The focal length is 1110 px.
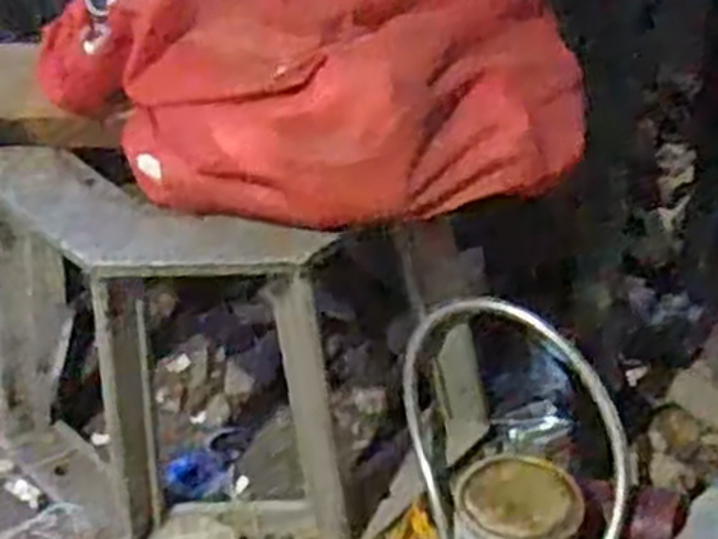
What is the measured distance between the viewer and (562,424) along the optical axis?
1083 millimetres

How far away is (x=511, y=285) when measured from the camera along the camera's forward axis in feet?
3.834

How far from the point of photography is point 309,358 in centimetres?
90.1

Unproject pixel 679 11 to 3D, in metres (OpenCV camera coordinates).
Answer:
(0.345, -0.278, 1.205)

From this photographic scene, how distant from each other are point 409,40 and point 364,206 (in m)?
0.123

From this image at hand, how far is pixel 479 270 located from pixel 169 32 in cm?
45.3

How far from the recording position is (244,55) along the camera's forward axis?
2.807 ft

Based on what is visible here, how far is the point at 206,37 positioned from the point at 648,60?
56.2cm

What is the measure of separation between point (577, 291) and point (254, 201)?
1.532ft

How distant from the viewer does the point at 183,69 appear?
86.0cm

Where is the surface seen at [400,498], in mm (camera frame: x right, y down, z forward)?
(41, 224, 1088)

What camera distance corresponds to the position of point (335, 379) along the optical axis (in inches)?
46.32

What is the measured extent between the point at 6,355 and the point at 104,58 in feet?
1.066

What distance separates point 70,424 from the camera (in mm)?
1157

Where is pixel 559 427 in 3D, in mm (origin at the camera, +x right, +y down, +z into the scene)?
(194, 153, 1084)

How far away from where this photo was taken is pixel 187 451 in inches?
44.64

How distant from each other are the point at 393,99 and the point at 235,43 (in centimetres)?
14.0

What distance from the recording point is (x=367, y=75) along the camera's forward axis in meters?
0.804
